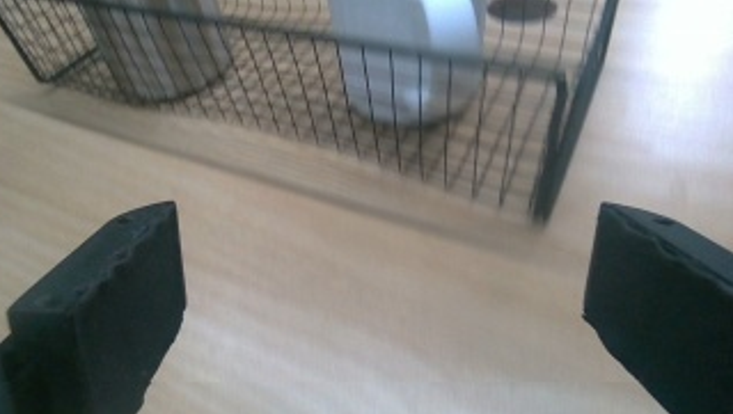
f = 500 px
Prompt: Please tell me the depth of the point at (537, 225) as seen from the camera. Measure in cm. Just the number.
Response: 23

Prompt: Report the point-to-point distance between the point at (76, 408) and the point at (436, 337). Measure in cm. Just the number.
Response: 15

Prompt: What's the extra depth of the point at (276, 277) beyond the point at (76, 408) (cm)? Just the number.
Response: 16

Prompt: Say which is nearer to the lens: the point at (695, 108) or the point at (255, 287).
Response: point at (255, 287)

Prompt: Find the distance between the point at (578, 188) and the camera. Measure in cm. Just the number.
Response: 24

